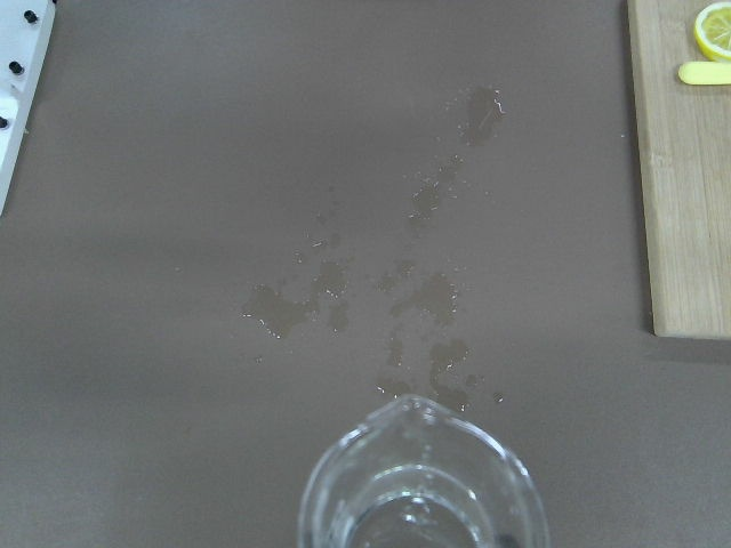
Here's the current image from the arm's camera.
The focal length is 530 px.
Question: Give the depth of the point at column 31, row 469 relative to the camera. [mm] Answer in JSON.
Answer: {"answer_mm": 423}

Question: Camera distance of the point at column 605, row 140 (mm)? Answer in JSON.
Answer: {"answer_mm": 460}

Question: Farther one, the point at column 259, row 414 or the point at column 533, row 19? Answer in JSON.
Answer: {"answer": "point at column 533, row 19"}

Question: Tell me if the point at column 388, row 156 is nearer to the camera than 300 mm. Answer in JSON.
Answer: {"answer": false}

Question: How far is the point at column 43, row 267 from me, looking through this camera (mm)? Answer in JSON.
Answer: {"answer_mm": 470}

